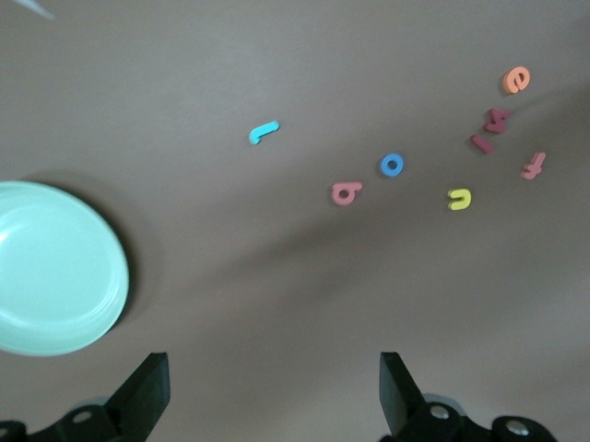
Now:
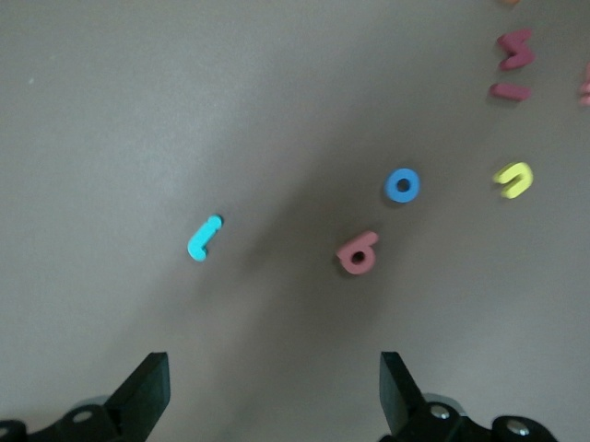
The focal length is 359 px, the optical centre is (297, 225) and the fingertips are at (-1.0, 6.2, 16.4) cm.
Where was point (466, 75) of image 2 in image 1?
[461, 120]
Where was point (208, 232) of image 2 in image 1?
[267, 129]
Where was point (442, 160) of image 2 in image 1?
[422, 163]
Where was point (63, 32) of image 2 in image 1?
out of view
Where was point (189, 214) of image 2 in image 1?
[262, 114]
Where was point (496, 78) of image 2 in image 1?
[477, 132]
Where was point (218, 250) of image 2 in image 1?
[266, 144]
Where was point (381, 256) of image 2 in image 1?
[357, 200]
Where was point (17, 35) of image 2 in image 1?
out of view
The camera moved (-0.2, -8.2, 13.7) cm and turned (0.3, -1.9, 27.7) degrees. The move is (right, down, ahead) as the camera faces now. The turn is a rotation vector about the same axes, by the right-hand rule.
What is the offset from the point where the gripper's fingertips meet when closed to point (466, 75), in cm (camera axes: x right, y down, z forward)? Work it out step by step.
In image 1: (461, 120)
Lens distortion: small
With the camera's turn undone = (461, 120) rotated by (-0.3, 1.9, -27.7) degrees = (406, 53)
Parallax in x = 406 − 466 = -60 px
Pixels from centre = 406 − 297 = 109 px
Depth = (focal length × move right − pixels from centre × move ahead) / parallax = (359 × (-0.2) − 109 × 13.7) / (-60) = (-71.8 − 1493.3) / (-60) = -1565.1 / (-60) = 26.1 cm
Right of the camera = (x − centre x) × depth / focal length = (466 − 297) × 26.1 / 359 = 12.3 cm
Down from the camera = (y − centre y) × depth / focal length = (75 − 225) × 26.1 / 359 = -10.9 cm
From the fingertips = (right, down, depth) − fingertips = (12.3, -10.9, 26.1) − (-1.0, 6.2, 16.4) = (13.3, -17.1, 9.7) cm
Is that point where the fingertips would close? no
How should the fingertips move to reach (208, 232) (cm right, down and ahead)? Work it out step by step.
In image 1: (267, 129)
Lens distortion: small
With the camera's turn undone = (267, 129) rotated by (-0.3, 1.9, -27.7) degrees = (238, 153)
Parallax in y = 153 − 232 = -79 px
Pixels from centre = 153 − 225 = -72 px
Depth = (focal length × move down − pixels from centre × move ahead) / parallax = (359 × (-8.2) − (-72) × 13.7) / (-79) = (-2943.8 − (-986.4)) / (-79) = -1957.4 / (-79) = 24.8 cm
Right of the camera = (x − centre x) × depth / focal length = (208 − 297) × 24.8 / 359 = -6.1 cm
Down from the camera = (y − centre y) × depth / focal length = (232 − 225) × 24.8 / 359 = 0.5 cm
From the fingertips = (right, down, depth) − fingertips = (-6.1, 0.5, 24.8) − (-1.0, 6.2, 16.4) = (-5.1, -5.7, 8.4) cm
Is that point where the fingertips would close? no
